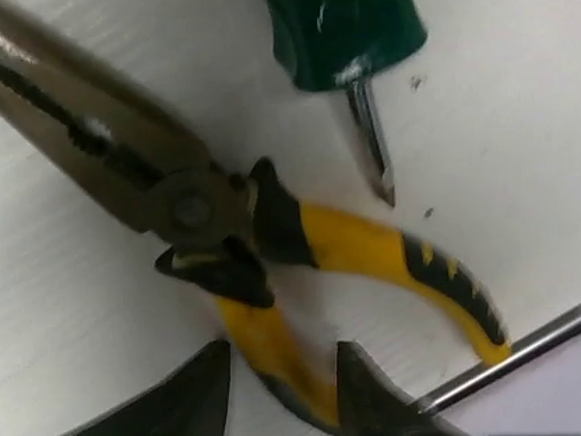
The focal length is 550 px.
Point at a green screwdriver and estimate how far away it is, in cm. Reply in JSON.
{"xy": [347, 23], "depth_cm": 8.8}
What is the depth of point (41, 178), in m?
0.111
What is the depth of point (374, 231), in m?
0.131
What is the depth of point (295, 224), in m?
0.121
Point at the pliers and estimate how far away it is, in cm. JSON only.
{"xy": [141, 165], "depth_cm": 10.5}
